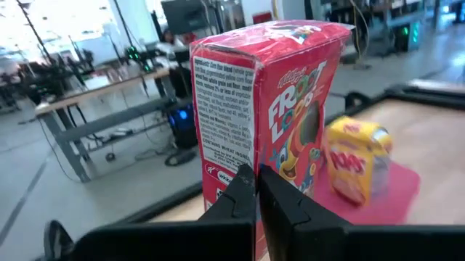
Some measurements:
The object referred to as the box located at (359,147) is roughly 10 centimeters long.
